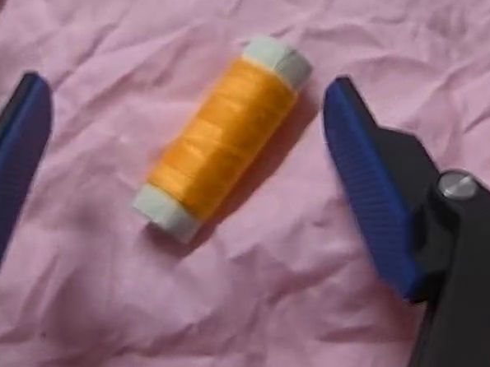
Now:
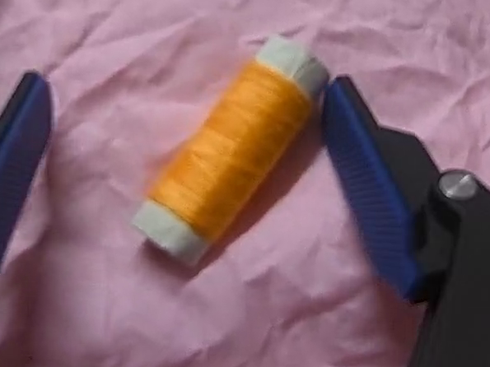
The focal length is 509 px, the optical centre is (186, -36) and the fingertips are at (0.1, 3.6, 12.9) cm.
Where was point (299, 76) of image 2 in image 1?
[280, 68]
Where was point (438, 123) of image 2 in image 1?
[419, 108]
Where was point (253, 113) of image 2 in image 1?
[238, 102]
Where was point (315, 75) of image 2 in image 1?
[297, 66]
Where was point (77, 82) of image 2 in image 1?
[87, 87]
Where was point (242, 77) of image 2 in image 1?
[230, 72]
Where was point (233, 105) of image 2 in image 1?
[221, 96]
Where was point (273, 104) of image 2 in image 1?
[256, 93]
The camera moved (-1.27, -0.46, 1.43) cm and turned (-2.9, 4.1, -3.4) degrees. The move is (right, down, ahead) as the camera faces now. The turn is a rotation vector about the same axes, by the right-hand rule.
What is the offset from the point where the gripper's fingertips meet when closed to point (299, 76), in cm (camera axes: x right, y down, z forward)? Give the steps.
Same point in image 1: (280, 68)
Lens distortion: small
Corrected for the turn = (280, 68) rotated by (2.9, -4.1, 3.4) degrees = (237, 45)
Disparity in x = 237 - 299 = -62 px
Pixels from centre = 237 - 186 = 51 px
Depth = (focal length * move right - pixels from centre * move ahead) / disparity = (509 * (-1.27) - 51 * 1.43) / (-62) = (-646.43 - 72.93) / (-62) = -719.36 / (-62) = 11.6 cm
Right of the camera: about 2.7 cm
Down from the camera: about 2.7 cm
From the fingertips = (right, down, depth) - fingertips = (2.7, 2.7, 11.6) - (0.1, 3.6, 12.9) = (2.6, -0.9, -1.3) cm
Would closing now pinch that exact spot? maybe
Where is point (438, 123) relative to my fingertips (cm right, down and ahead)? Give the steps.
Same point in image 1: (419, 108)
Lens distortion: too large to triangulate
Estimated depth: about 11.1 cm
Right of the camera: about 6.3 cm
Down from the camera: about 4.0 cm
From the fingertips = (right, down, depth) - fingertips = (6.3, 4.0, 11.1) - (0.1, 3.6, 12.9) = (6.2, 0.4, -1.8) cm
Would closing now pinch that exact spot? no
